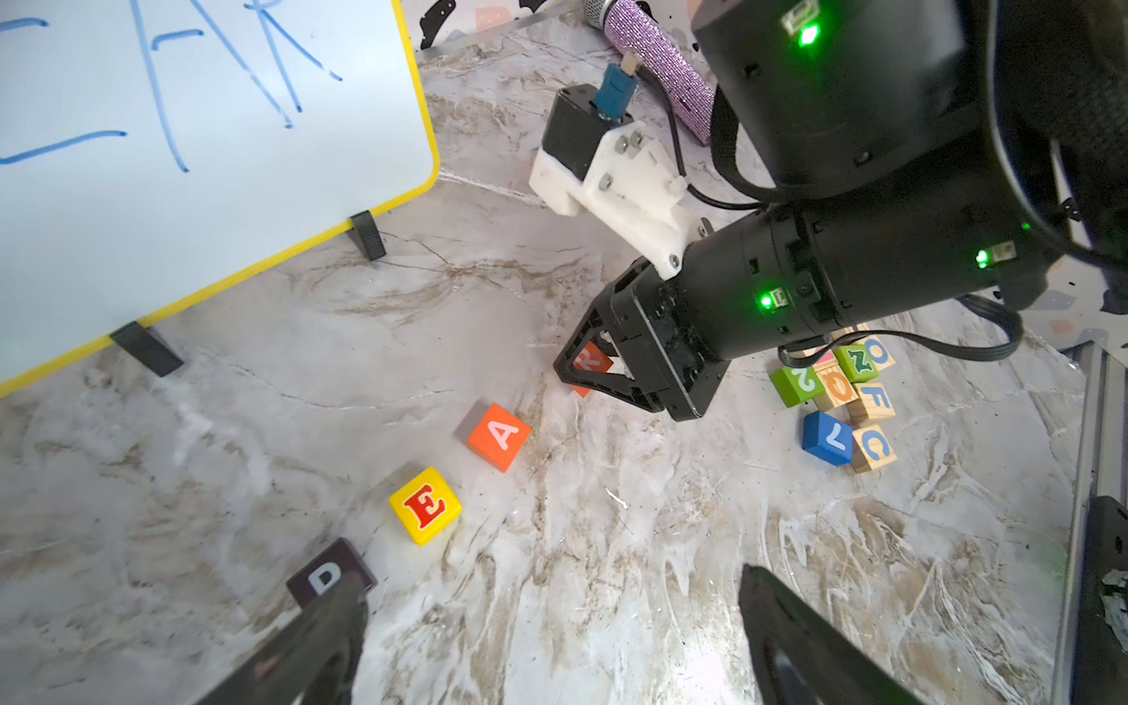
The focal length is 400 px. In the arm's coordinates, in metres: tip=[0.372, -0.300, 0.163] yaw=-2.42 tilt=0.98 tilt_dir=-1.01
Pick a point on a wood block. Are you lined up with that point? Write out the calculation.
Wood block: at (875, 453)
Going straight down, the gripper lands at: (498, 593)
Offset right in the image ≈ 0.284 m
Offset up in the image ≈ 0.087 m
Image right, in the arm's axes = (cos(yaw), sin(yaw)) = (cos(-2.42), sin(-2.42)) = (-0.751, -0.661)
Image up, in the arm's axes = (-sin(yaw), cos(yaw)) = (0.661, -0.751)
Move = offset right × image right + offset up × image up = 0.284 × (-0.751, -0.661) + 0.087 × (0.661, -0.751) = (-0.156, -0.253) m
Target = tip + move = (0.372, -0.300) + (-0.156, -0.253) = (0.216, -0.553) m
Length of the move = √((-0.156)² + (-0.253)²) = 0.297 m
Lined up (within 0.02 m)? 0.297 ≥ 0.02, so no
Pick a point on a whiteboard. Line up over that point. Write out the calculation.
Whiteboard: at (205, 128)
Going straight down, the gripper lands at: (498, 593)
Offset right in the image ≈ -0.172 m
Offset up in the image ≈ 0.198 m
Image right, in the arm's axes = (cos(yaw), sin(yaw)) = (cos(-2.42), sin(-2.42)) = (-0.751, -0.661)
Image up, in the arm's axes = (-sin(yaw), cos(yaw)) = (0.661, -0.751)
Move = offset right × image right + offset up × image up = -0.172 × (-0.751, -0.661) + 0.198 × (0.661, -0.751) = (0.260, -0.035) m
Target = tip + move = (0.372, -0.300) + (0.260, -0.035) = (0.632, -0.335) m
Length of the move = √(0.260² + (-0.035)²) = 0.262 m
Lined up before the move (within 0.02 m)? 0.262 ≥ 0.02, so no
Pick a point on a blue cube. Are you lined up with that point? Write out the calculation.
Blue cube: at (828, 436)
Going straight down, the gripper lands at: (498, 593)
Offset right in the image ≈ 0.243 m
Offset up in the image ≈ 0.097 m
Image right, in the arm's axes = (cos(yaw), sin(yaw)) = (cos(-2.42), sin(-2.42)) = (-0.751, -0.661)
Image up, in the arm's axes = (-sin(yaw), cos(yaw)) = (0.661, -0.751)
Move = offset right × image right + offset up × image up = 0.243 × (-0.751, -0.661) + 0.097 × (0.661, -0.751) = (-0.118, -0.233) m
Target = tip + move = (0.372, -0.300) + (-0.118, -0.233) = (0.254, -0.533) m
Length of the move = √((-0.118)² + (-0.233)²) = 0.261 m
Lined up (within 0.02 m)? 0.261 ≥ 0.02, so no
